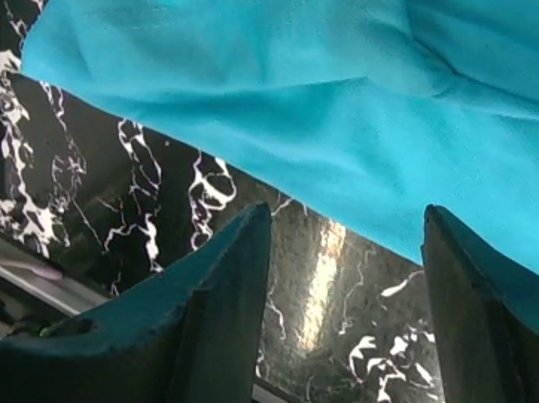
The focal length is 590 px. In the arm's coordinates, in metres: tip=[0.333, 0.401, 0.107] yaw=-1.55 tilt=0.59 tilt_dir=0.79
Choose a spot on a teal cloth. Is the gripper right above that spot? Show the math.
Teal cloth: at (518, 3)
Spot straight below the gripper: (436, 106)
Offset right in the image: about 0.025 m
Offset up in the image: about 0.039 m
Image right, in the arm's axes = (cos(yaw), sin(yaw)) = (cos(-1.55), sin(-1.55)) = (0.021, -1.000)
Image up, in the arm's axes = (-sin(yaw), cos(yaw)) = (1.000, 0.021)
Move = offset right * image right + offset up * image up = 0.025 * (0.021, -1.000) + 0.039 * (1.000, 0.021) = (0.040, -0.024) m
New position = tip + move = (0.333, 0.401) + (0.040, -0.024) = (0.373, 0.377) m
Distance to move = sqrt(0.040^2 + (-0.024)^2) = 0.047 m
Lined up (within 0.02 m)? 0.047 >= 0.02, so no
